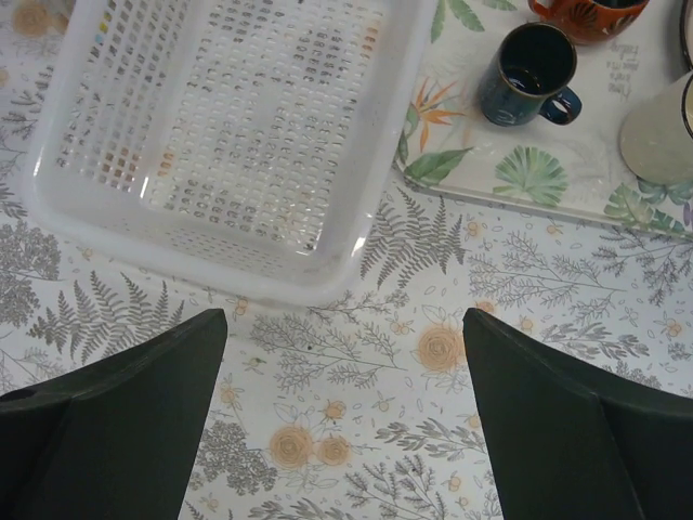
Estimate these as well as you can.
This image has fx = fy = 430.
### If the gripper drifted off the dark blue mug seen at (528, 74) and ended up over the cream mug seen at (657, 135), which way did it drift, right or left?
right

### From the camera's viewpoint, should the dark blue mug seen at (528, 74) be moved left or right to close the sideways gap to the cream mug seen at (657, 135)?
right

